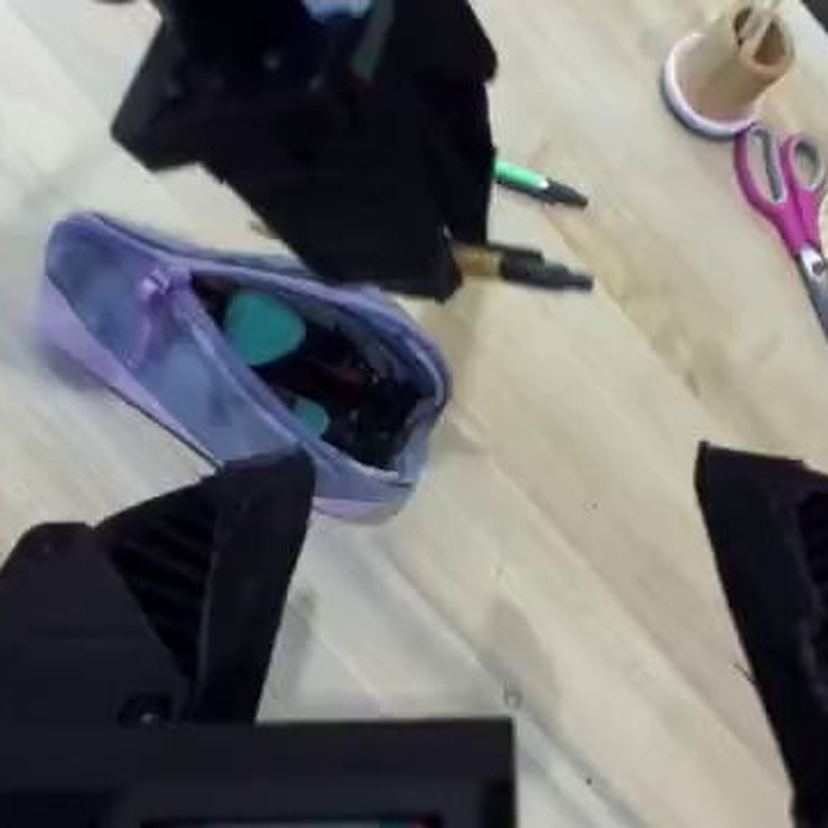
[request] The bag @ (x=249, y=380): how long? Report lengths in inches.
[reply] 8.3 inches or so.
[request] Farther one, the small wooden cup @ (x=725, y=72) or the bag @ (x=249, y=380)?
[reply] The small wooden cup lies farther out.
